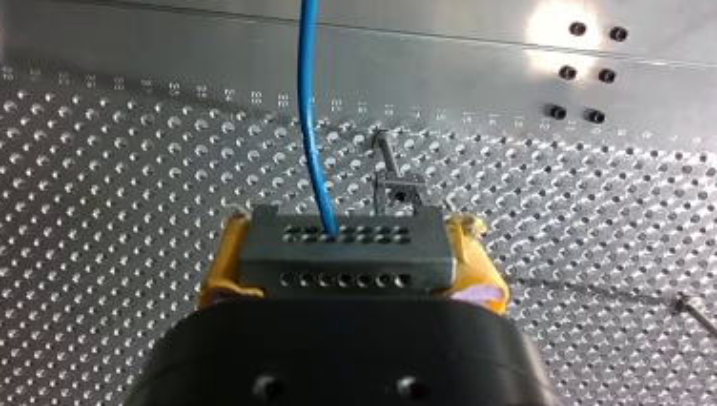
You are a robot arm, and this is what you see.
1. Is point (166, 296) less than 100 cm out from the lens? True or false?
true
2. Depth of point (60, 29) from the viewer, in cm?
approx. 43.5 cm
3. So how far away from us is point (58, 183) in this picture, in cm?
approx. 47.8 cm
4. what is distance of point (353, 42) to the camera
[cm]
approx. 44.1 cm
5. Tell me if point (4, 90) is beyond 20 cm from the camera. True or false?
true
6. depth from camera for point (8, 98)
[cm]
approx. 45.1 cm
